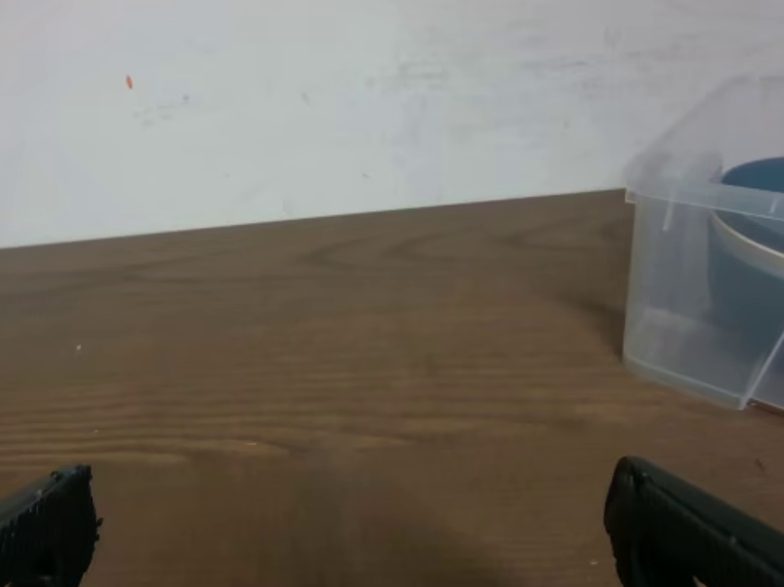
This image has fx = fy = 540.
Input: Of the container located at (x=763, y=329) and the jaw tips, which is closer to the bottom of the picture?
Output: The jaw tips
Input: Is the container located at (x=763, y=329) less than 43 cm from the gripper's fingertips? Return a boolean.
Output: True
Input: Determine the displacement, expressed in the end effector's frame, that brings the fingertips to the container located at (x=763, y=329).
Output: Right 22.9 cm, down 6.9 cm and forward 18.0 cm
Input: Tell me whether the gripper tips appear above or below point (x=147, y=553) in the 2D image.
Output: Above
